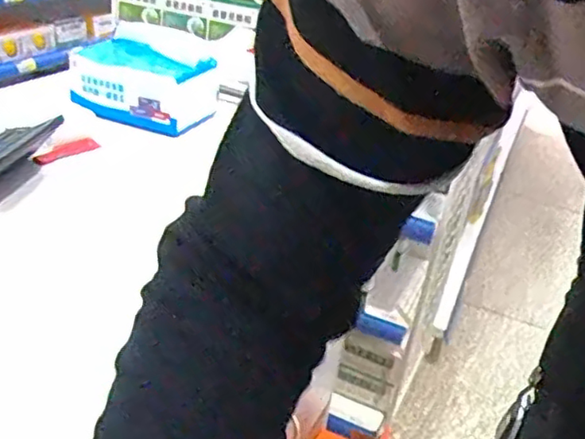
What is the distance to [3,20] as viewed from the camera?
1.593 meters

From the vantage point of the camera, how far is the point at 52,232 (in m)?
0.542

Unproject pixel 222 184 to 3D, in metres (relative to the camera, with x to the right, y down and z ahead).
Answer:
(-0.032, -0.016, 0.286)

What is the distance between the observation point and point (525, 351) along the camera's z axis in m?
1.715

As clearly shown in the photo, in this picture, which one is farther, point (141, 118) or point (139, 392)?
point (141, 118)

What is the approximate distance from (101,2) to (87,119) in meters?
1.555

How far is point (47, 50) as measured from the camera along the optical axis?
1817 millimetres

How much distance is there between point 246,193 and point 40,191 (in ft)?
0.981

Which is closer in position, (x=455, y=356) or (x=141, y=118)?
(x=141, y=118)

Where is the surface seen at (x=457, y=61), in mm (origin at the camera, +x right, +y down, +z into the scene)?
(54, -51, 203)

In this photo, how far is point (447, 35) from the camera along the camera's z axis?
0.649 ft

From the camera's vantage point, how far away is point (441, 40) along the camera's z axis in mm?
199

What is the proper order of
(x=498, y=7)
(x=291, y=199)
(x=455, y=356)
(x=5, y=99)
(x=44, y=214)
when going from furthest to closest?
(x=455, y=356)
(x=5, y=99)
(x=44, y=214)
(x=291, y=199)
(x=498, y=7)

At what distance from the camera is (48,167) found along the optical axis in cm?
54.0

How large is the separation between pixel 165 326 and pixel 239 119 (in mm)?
103

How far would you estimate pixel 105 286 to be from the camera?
0.613 meters

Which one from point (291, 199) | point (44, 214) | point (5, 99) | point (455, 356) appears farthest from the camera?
point (455, 356)

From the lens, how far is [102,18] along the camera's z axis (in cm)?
202.8

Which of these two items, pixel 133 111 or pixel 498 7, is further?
pixel 133 111

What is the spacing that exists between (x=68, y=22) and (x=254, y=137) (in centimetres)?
180.1

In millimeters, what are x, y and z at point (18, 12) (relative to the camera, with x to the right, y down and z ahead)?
(-726, -549, 1637)

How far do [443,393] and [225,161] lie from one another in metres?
1.395

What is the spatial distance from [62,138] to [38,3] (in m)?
1.349
